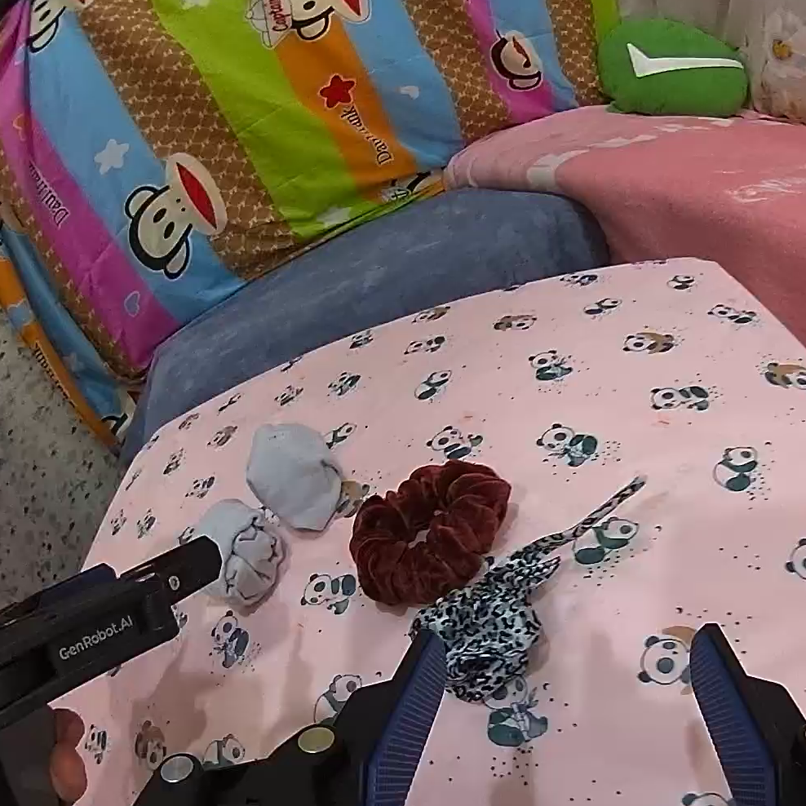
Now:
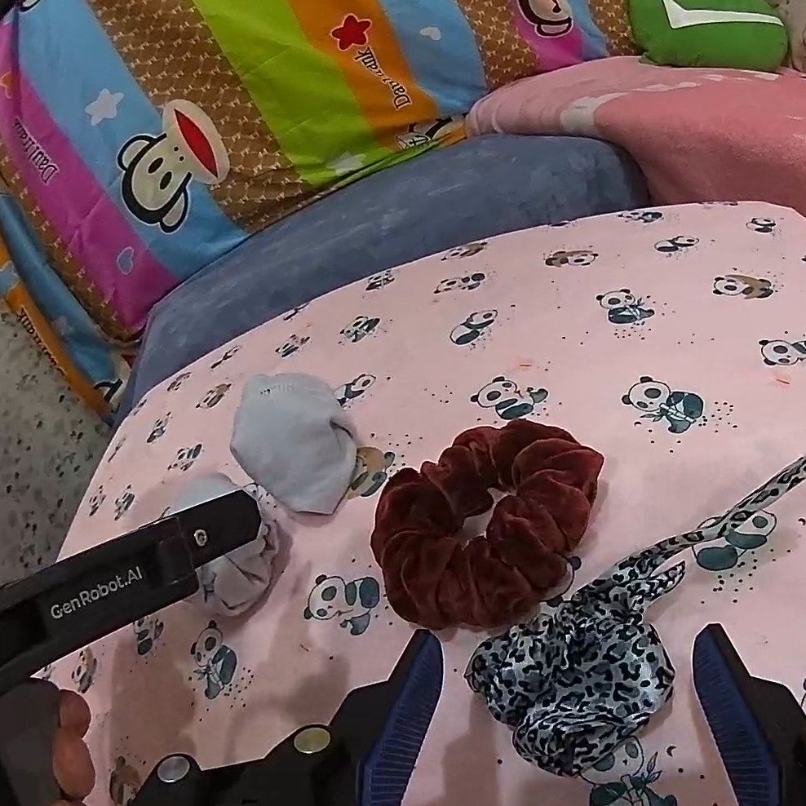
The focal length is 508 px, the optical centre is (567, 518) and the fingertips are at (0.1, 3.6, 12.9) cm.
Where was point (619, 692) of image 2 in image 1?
[502, 637]
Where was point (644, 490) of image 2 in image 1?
[544, 510]
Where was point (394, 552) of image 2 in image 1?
[364, 552]
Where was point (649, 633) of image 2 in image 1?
[522, 598]
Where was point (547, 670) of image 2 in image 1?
[460, 627]
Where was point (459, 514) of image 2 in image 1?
[411, 528]
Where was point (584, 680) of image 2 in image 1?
[481, 631]
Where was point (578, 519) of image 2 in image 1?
[488, 528]
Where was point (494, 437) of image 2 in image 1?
[437, 473]
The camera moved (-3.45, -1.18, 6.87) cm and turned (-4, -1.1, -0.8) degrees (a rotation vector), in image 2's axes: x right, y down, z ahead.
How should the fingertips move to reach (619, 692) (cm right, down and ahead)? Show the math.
Match in image 1: (502, 637)
Lens distortion: small
Corrected for the turn = (502, 637) rotated by (4, 1.1, 0.8) degrees = (511, 599)
Shift in x = 511 − 619 = -108 px
Pixels from centre = 511 − 567 = -56 px
Depth = (focal length × move right − pixels from centre × move ahead) / shift = (508 × (-3.45) − (-56) × 6.87) / (-108) = (-1752.6 − (-384.72)) / (-108) = -1367.88 / (-108) = 12.7 cm
Right of the camera ≈ 1.4 cm
Down from the camera ≈ 4.5 cm
From the fingertips = (right, down, depth) − fingertips = (1.4, 4.5, 12.7) − (0.1, 3.6, 12.9) = (1.3, 0.9, -0.2) cm
Between the fingers? yes
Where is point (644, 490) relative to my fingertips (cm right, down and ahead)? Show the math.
Match in image 1: (544, 510)
Lens distortion: small
Corrected for the turn = (544, 510) rotated by (4, 1.1, 0.8) degrees = (554, 474)
Shift in x = 554 − 644 = -90 px
Pixels from centre = 554 − 567 = -13 px
Depth = (focal length × move right − pixels from centre × move ahead) / shift = (508 × (-3.45) − (-13) × 6.87) / (-90) = (-1752.6 − (-89.31)) / (-90) = -1663.29 / (-90) = 18.5 cm
Right of the camera = (x − centre x) × depth / focal length = (644 − 567) × 18.5 / 508 = 2.8 cm
Down from the camera = (y − centre y) × depth / focal length = (490 − 518) × 18.5 / 508 = -1.0 cm
From the fingertips = (right, down, depth) − fingertips = (2.8, -1.0, 18.5) − (0.1, 3.6, 12.9) = (2.7, -4.6, 5.6) cm
Between the fingers? no
